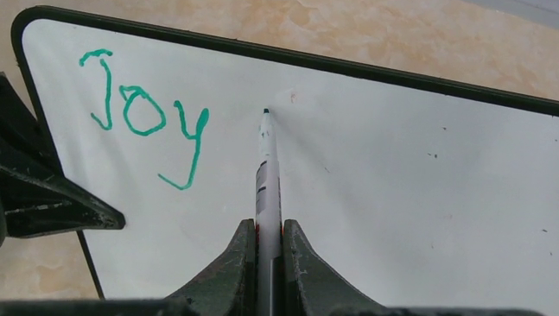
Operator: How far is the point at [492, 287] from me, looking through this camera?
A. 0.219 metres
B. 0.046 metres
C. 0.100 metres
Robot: A. 0.219 metres
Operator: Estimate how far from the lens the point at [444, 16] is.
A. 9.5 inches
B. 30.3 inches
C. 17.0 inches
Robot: C. 17.0 inches
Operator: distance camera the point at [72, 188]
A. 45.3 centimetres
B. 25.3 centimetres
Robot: B. 25.3 centimetres
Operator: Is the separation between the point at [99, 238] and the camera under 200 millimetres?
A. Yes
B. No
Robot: B. No
